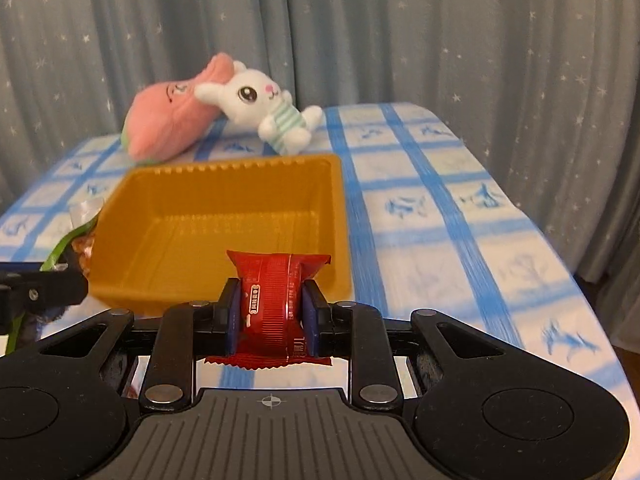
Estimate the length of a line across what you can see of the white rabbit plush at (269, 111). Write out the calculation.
Real size ≈ 15.8 cm
Opposite edges: (222, 83), (311, 137)
Size in the image = √((311 − 222)² + (137 − 83)²) = 104 px
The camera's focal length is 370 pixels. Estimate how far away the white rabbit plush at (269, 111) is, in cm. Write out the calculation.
Depth = focal length × real size ÷ size in the image = 370 × 15.8 ÷ 104 = 56.2 cm
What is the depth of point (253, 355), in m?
0.122
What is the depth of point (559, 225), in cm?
90.9
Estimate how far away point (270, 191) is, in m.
0.436
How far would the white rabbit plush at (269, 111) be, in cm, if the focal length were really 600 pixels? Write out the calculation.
Depth = focal length × real size ÷ size in the image = 600 × 15.8 ÷ 104 = 91.2 cm
